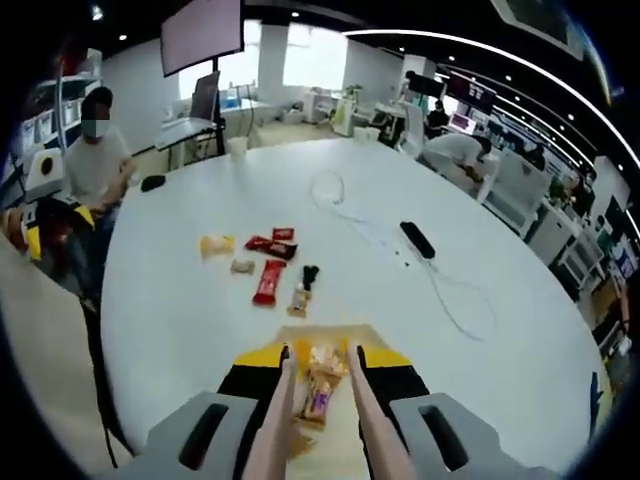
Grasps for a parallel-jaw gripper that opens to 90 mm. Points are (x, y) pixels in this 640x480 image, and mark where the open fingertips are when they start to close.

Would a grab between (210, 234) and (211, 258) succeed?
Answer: Yes

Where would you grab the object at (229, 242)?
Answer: [[215, 234], [218, 257]]

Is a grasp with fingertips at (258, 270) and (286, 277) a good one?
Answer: Yes

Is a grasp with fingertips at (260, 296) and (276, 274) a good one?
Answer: No

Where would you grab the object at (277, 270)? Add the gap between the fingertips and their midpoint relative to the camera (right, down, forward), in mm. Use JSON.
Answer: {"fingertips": [[255, 279], [284, 285]], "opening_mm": 49, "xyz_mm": [-86, 56, 332]}

